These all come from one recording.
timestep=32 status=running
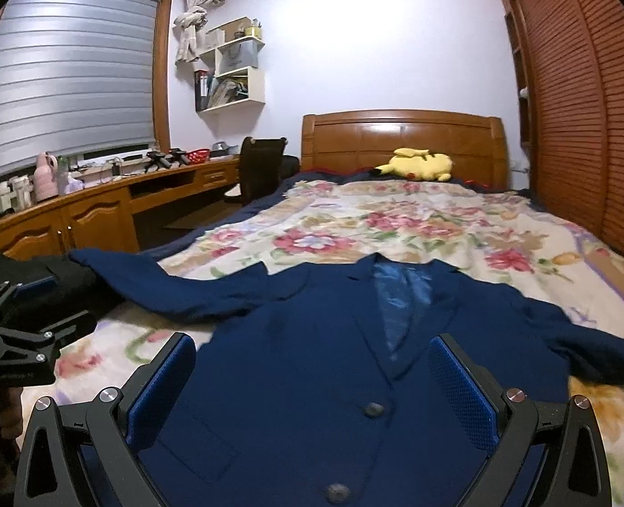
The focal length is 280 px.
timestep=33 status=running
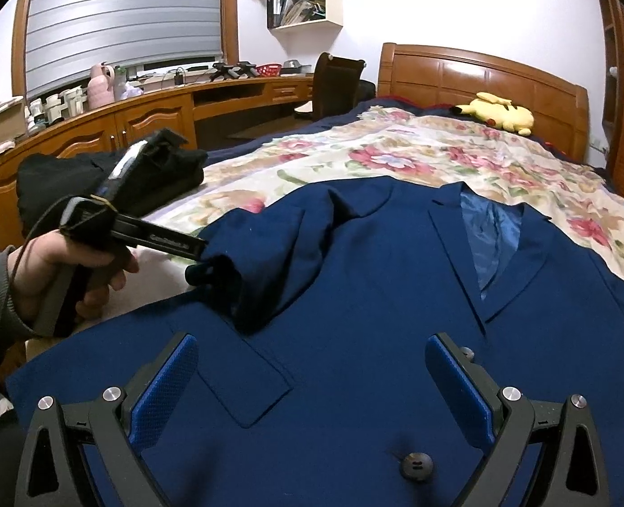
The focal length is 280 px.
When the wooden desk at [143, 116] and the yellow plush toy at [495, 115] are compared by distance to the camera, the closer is the wooden desk.
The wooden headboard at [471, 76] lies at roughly 4.3 feet from the camera.
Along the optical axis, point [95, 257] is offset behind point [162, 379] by 0.4 feet.
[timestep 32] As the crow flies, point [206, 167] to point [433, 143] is 4.8 feet.
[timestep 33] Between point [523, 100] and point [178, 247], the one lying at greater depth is point [523, 100].
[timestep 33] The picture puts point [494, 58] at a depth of 3.9 feet.
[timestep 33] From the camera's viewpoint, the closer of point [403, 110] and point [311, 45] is point [403, 110].
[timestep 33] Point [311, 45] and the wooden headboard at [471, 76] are 4.2 feet apart.
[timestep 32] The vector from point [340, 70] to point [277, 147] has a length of 2.9 feet.
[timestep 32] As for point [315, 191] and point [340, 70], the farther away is point [340, 70].
